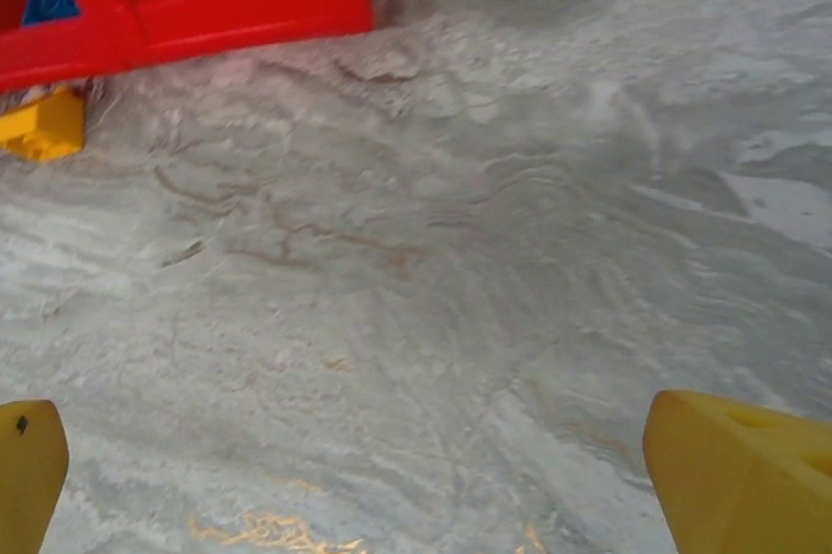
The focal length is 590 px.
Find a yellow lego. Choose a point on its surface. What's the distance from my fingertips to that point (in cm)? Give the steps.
Where the fingertips would meet: at (355, 425), depth ≈ 9.3 cm
Yellow lego: at (46, 129), depth ≈ 29.3 cm
Ahead = object depth - fingertip depth = 29.3 - 9.3 = 20.0 cm
Right of the fingertips ≈ -15.2 cm
Down from the fingertips ≈ -7.2 cm
Distance = √(ahead² + right² + down²) = √(20.0² + (-15.2)² + (-7.2)²) = 26.1 cm
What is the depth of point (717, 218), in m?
0.201
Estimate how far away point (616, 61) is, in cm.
22.7
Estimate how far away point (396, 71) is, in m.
0.260
